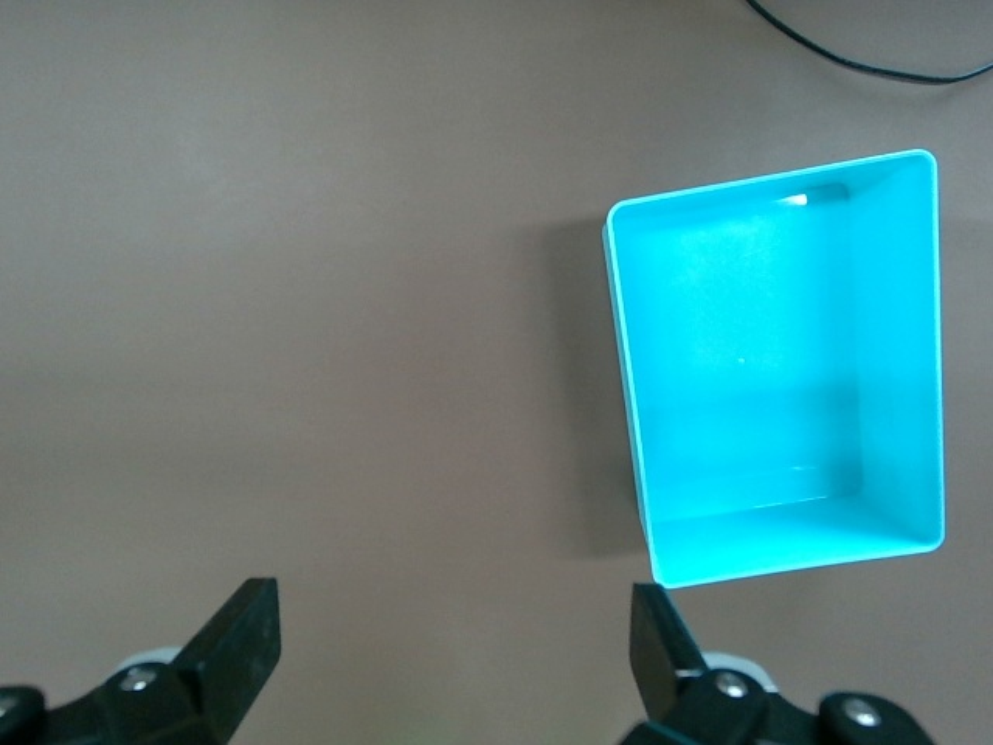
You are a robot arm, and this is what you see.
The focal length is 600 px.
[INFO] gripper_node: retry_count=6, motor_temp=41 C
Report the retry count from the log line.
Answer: 6
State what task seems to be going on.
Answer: Unclear; no object is being held.
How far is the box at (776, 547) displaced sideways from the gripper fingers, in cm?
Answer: right: 25.7
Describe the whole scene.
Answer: An empty, bright blue rectangular bin sits on the right side of a plain grey-brown surface. Two black gripper fingers with visible screws reach in from the bottom corners, and a thin dark cable curves across the top right corner.
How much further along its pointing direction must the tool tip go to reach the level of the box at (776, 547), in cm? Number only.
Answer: 34.5
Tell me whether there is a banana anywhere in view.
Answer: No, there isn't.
